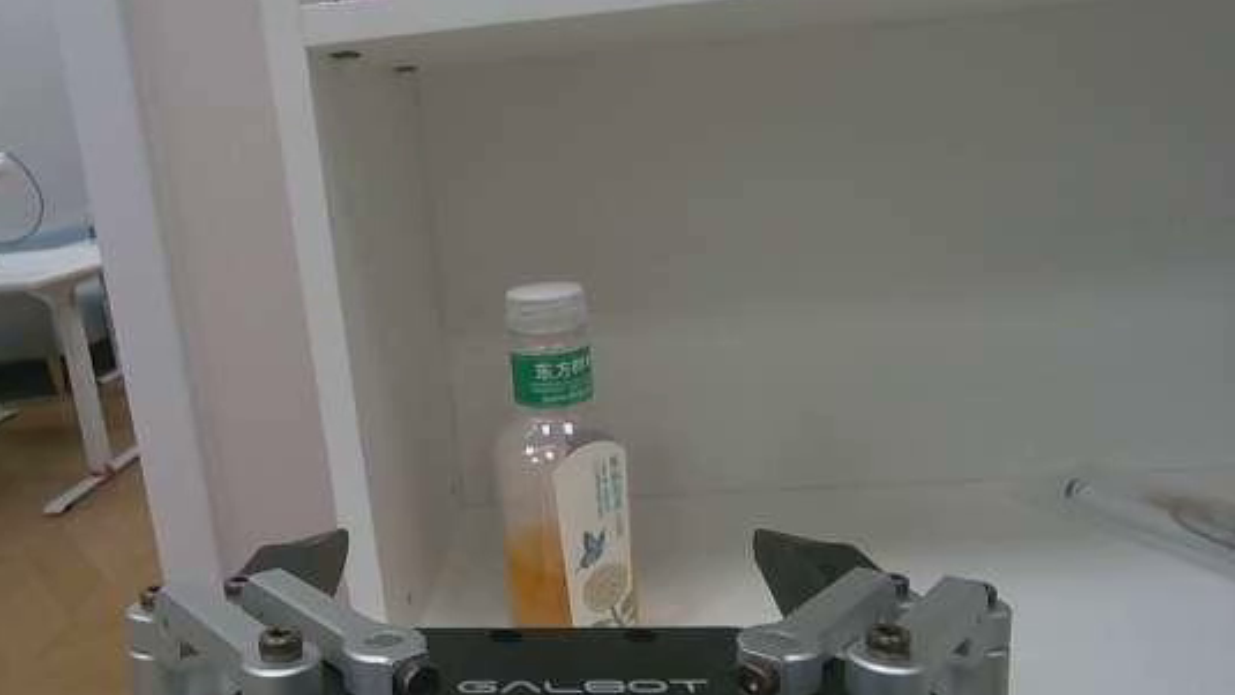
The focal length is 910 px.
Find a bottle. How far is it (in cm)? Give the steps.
Pixel: (557, 465)
Endpoints: (494, 460), (625, 451)
Size in the image = √((625 - 494)² + (460 - 451)²) = 131 px
Actual size ≈ 6.8 cm
Depth = focal length × actual size / size in the image = 910 × 6.8 / 131 = 47.2 cm
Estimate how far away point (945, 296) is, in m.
0.631
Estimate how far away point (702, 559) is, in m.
0.586
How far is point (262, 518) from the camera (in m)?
0.743
